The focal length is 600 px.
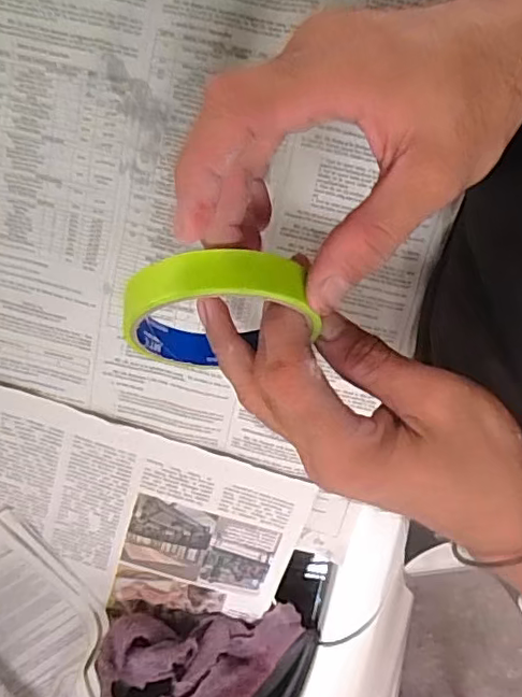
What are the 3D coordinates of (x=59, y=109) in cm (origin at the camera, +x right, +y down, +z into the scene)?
(-12.4, -14.7, 36.2)

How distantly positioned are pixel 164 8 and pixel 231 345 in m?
0.210

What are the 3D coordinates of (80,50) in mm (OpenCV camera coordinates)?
(-109, -179, 352)

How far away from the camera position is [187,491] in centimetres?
44.5

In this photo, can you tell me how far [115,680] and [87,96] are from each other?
0.410 metres

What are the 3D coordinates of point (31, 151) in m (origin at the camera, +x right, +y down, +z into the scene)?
(-0.145, -0.125, 0.371)

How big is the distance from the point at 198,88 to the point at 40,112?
99mm

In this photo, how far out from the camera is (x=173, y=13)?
1.130 ft

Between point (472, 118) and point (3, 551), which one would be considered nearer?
point (472, 118)

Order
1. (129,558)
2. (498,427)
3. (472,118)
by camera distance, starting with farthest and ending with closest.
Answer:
1. (129,558)
2. (498,427)
3. (472,118)

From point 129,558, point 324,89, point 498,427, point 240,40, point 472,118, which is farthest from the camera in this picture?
point 129,558

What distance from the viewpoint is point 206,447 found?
1.415 feet

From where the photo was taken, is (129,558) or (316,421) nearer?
(316,421)

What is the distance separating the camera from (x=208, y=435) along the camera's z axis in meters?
0.427

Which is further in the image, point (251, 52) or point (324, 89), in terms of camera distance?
point (251, 52)

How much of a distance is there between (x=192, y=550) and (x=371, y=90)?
1.213 feet

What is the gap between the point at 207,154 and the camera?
19.9cm

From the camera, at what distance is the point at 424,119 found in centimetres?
21.4

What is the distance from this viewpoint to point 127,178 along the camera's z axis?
37.4 cm

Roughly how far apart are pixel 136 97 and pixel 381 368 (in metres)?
0.225

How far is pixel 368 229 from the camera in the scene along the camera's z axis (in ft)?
0.749

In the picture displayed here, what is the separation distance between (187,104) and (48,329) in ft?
0.573

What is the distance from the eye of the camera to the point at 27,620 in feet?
1.606
